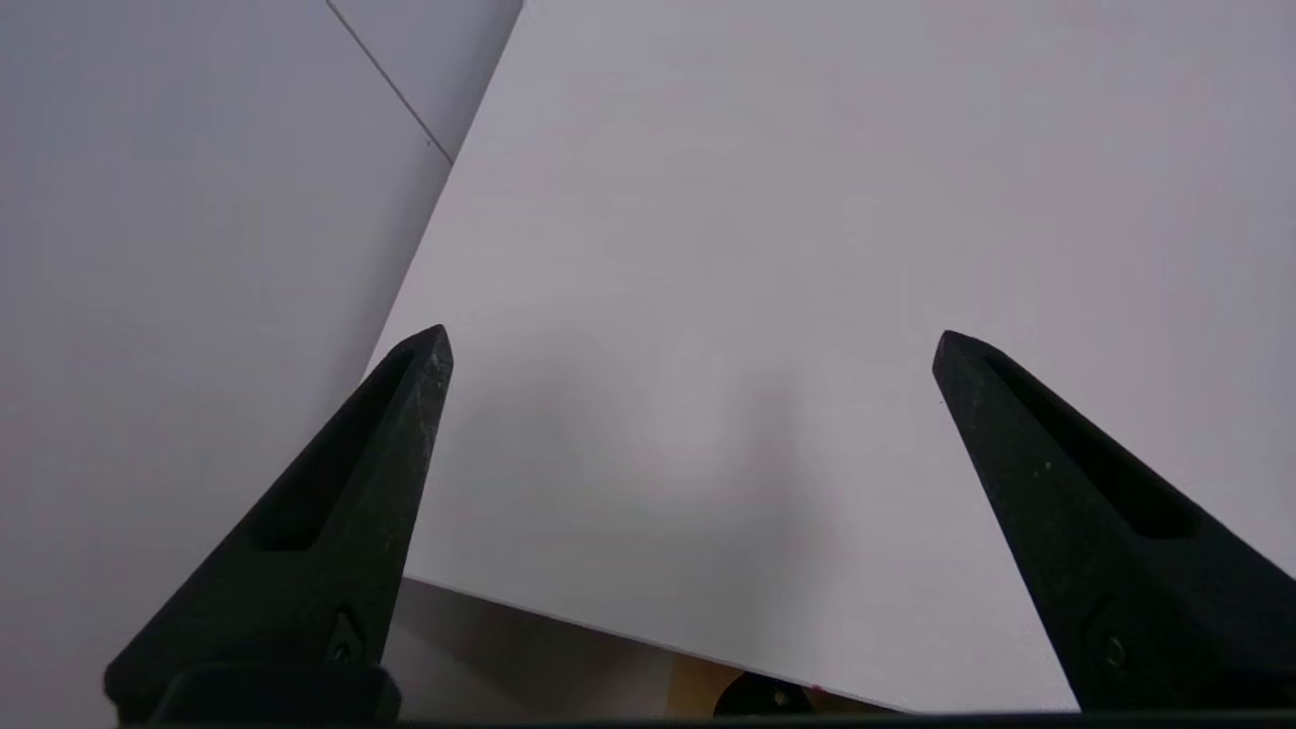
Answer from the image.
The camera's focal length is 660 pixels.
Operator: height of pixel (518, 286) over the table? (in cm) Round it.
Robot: about 0 centimeters
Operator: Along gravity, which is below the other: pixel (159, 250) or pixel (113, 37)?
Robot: pixel (159, 250)
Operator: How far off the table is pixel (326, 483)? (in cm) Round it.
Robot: about 14 centimeters
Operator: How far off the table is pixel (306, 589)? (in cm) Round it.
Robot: about 15 centimeters
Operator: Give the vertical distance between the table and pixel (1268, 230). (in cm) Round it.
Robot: about 0 centimeters
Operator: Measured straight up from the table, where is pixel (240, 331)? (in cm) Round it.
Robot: about 5 centimeters
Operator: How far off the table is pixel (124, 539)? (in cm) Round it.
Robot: about 6 centimeters
